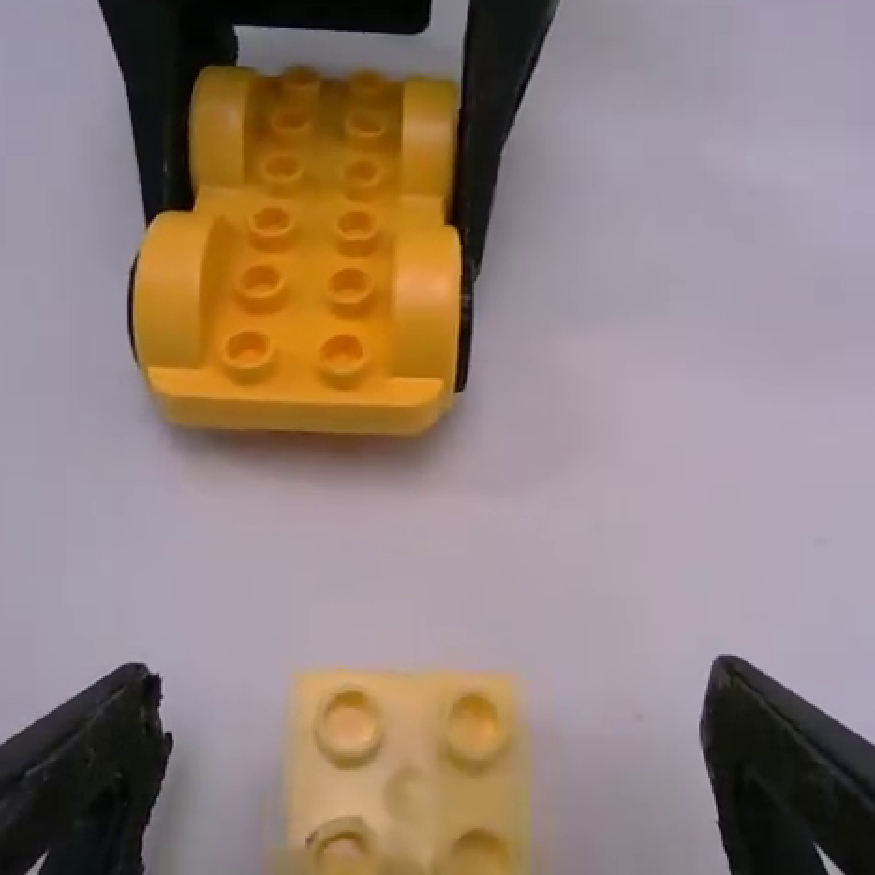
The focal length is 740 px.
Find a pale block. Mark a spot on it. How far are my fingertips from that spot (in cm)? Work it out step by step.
Where the fingertips would meet: at (432, 703), depth: about 9.5 cm
Pale block: at (409, 772), depth: about 9.4 cm
Forward = object depth - fingertip depth = 9.4 - 9.5 = -0.1 cm
Right of the fingertips: about -0.3 cm
Down from the fingertips: about 0.8 cm
Straight-line distance = sqrt(forward^2 + right^2 + down^2) = sqrt((-0.1)^2 + (-0.3)^2 + 0.8^2) = 0.9 cm
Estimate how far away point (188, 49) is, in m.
0.152
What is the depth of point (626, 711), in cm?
12.3
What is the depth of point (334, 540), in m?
0.135
